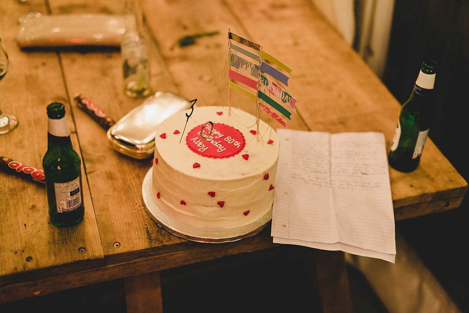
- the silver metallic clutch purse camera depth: 128 cm
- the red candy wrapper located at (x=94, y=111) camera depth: 135 cm
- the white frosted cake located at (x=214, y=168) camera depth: 107 cm
